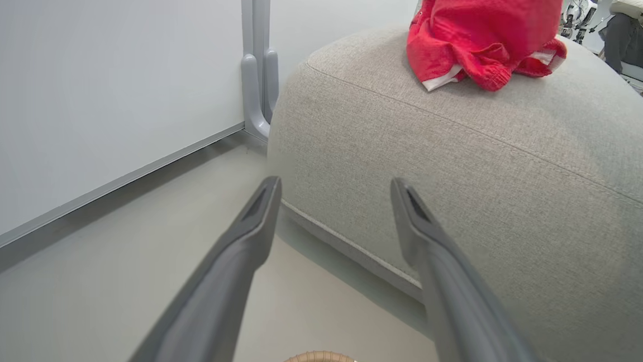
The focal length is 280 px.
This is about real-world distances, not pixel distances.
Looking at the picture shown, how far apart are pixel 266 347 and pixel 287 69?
0.624 m

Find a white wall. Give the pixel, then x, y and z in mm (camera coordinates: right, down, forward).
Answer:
[82, 62], at (-325, -160, 356)

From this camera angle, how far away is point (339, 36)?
2.742ft

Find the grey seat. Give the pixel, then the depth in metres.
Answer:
(473, 174), 0.262 metres

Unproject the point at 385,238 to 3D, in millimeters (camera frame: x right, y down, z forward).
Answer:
(83, 73, 349)

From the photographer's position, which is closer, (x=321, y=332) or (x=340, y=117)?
(x=340, y=117)

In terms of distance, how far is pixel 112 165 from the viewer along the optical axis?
0.460 metres

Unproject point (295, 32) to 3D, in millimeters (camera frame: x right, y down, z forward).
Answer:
(-64, -376, 671)

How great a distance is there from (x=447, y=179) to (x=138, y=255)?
1.609ft

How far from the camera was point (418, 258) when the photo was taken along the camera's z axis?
78mm

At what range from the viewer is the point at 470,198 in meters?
0.267

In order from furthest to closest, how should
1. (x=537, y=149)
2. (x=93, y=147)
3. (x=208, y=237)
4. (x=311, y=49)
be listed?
(x=311, y=49) → (x=208, y=237) → (x=93, y=147) → (x=537, y=149)

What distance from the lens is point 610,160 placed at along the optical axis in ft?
0.770

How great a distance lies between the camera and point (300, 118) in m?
0.347

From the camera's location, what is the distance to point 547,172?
241 millimetres

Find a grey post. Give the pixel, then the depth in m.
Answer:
(257, 62), 0.620 m

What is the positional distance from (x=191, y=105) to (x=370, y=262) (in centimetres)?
44.3

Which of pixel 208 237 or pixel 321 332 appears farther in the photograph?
pixel 208 237

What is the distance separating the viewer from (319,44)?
0.776 metres

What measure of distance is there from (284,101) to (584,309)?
0.407 m
